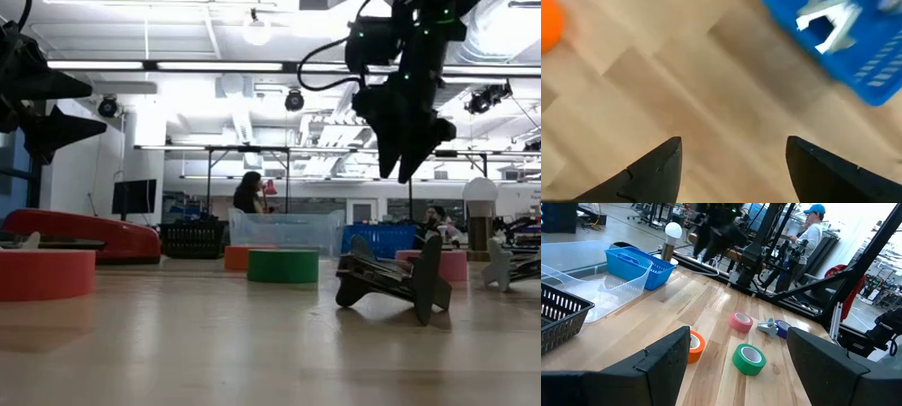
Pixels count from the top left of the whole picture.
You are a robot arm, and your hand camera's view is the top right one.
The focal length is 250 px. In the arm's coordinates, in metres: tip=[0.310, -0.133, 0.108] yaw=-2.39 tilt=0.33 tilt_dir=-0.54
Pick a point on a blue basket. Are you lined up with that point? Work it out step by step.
Blue basket: at (893, 57)
Spot straight below the gripper: (738, 117)
Offset right in the picture ≈ 0.119 m
Offset up in the picture ≈ 0.051 m
Picture right, in the arm's axes = (cos(yaw), sin(yaw)) = (cos(-2.39), sin(-2.39)) = (-0.731, -0.683)
Picture up, in the arm's axes = (-sin(yaw), cos(yaw)) = (0.683, -0.731)
Move = offset right × picture right + offset up × picture up = 0.119 × (-0.731, -0.683) + 0.051 × (0.683, -0.731) = (-0.052, -0.119) m
New position = tip + move = (0.310, -0.133) + (-0.052, -0.119) = (0.258, -0.252) m
Length of the move = √((-0.052)² + (-0.119)²) = 0.130 m
Lined up (within 0.02 m)? 0.130 ≥ 0.02, so no
